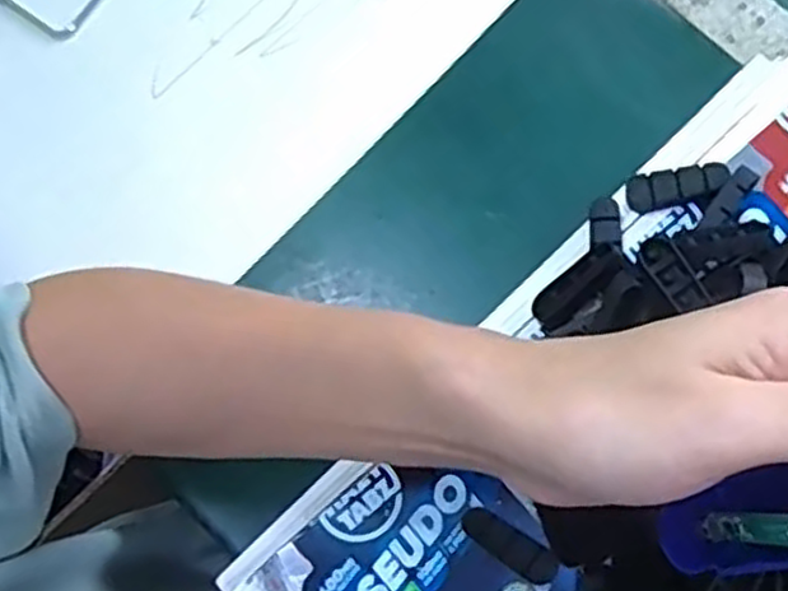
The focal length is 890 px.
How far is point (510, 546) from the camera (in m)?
0.397
